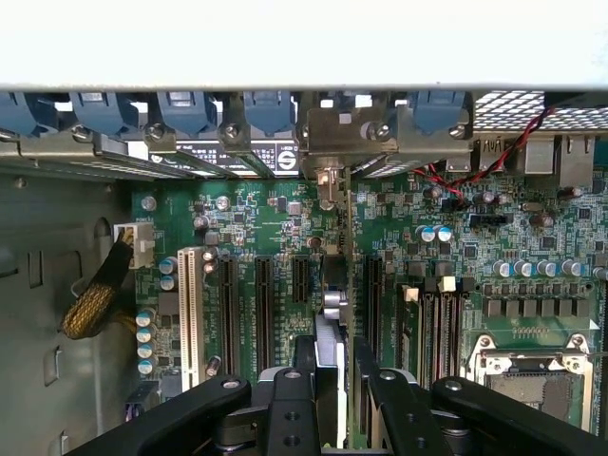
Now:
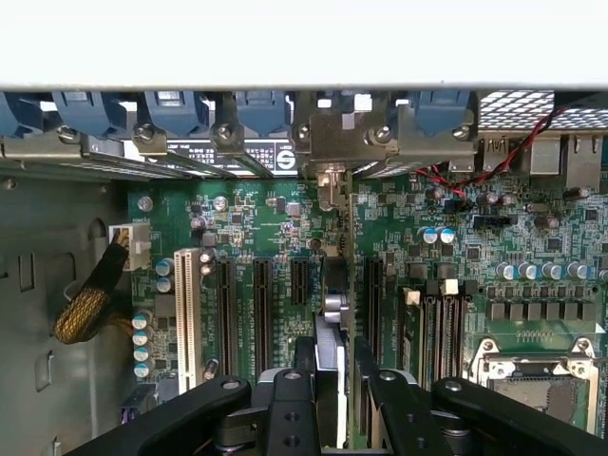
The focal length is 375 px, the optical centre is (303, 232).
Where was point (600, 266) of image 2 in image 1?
[594, 264]
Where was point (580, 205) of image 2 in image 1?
[574, 204]
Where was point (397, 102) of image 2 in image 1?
[396, 102]
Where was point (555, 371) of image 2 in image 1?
[550, 367]
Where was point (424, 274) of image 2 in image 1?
[422, 271]
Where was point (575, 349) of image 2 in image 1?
[569, 345]
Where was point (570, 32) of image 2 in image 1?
[555, 38]
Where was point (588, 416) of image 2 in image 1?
[583, 411]
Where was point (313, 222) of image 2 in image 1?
[314, 221]
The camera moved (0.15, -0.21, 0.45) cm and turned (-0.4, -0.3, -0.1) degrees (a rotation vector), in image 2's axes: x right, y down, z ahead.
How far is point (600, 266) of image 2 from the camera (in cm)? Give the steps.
In image 1: (594, 264)
Lens distortion: small
Corrected for the turn = (594, 264) rotated by (0.4, 0.3, 0.1) degrees = (597, 262)
Parallax in y = 262 − 266 = -4 px, too small to triangulate
Estimated depth ≈ 21.0 cm
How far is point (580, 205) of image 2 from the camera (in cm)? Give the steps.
In image 1: (574, 204)
Lens distortion: small
Corrected for the turn = (574, 204) rotated by (0.4, 0.3, 0.1) degrees = (577, 202)
Parallax in x = 577 − 580 = -3 px, too small to triangulate
Estimated depth ≈ 20.8 cm
